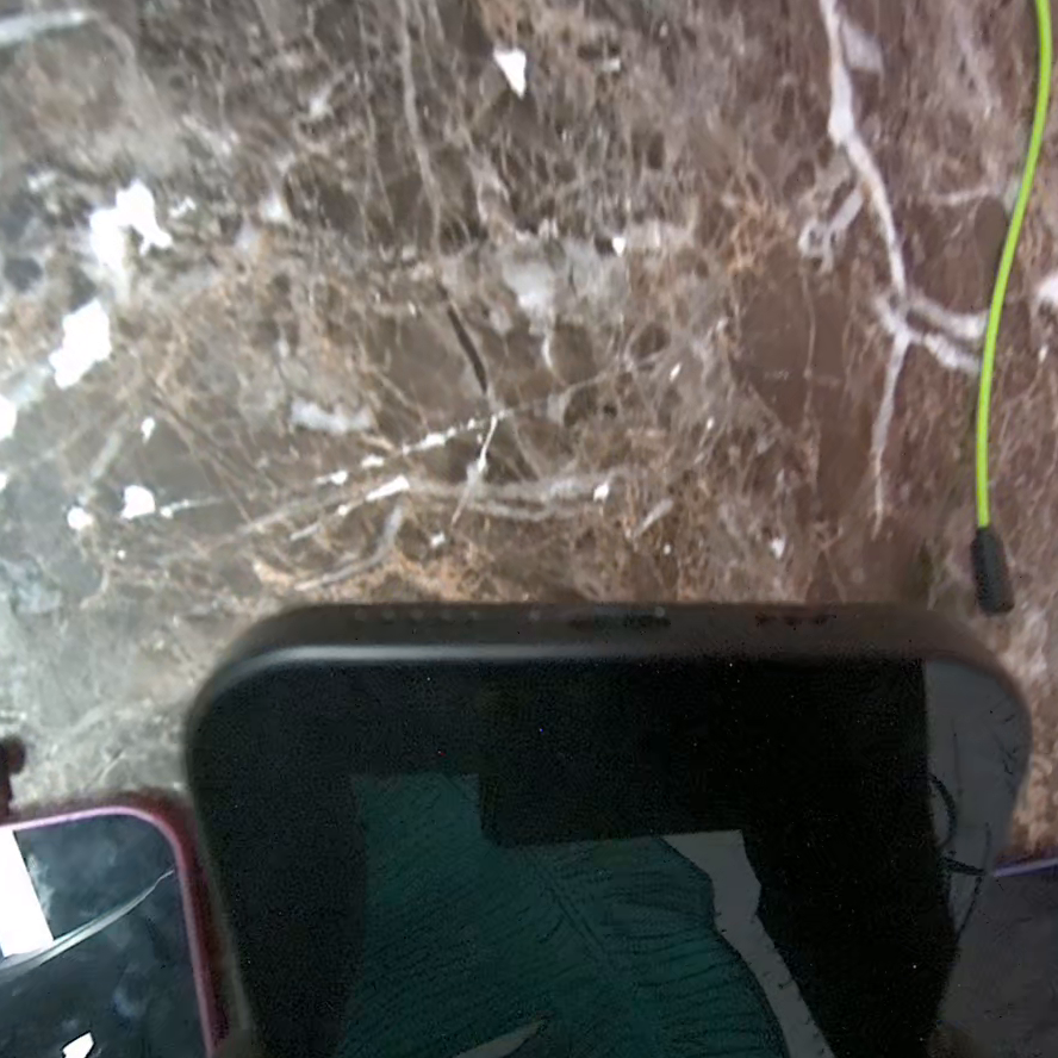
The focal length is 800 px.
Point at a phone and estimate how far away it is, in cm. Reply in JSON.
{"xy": [605, 851], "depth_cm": 6.8}
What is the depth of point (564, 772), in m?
0.064
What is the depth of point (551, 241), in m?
0.171
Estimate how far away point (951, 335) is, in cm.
19.9
